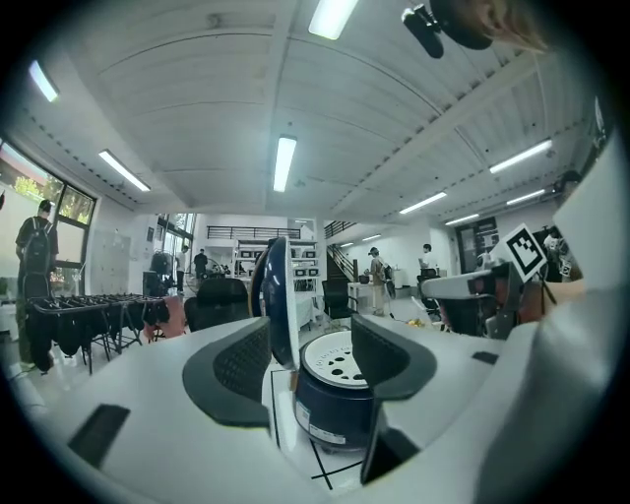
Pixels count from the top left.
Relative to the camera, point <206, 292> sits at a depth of 0.8 m.
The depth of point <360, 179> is 2.7 m.
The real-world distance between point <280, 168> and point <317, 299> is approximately 3.1 m.
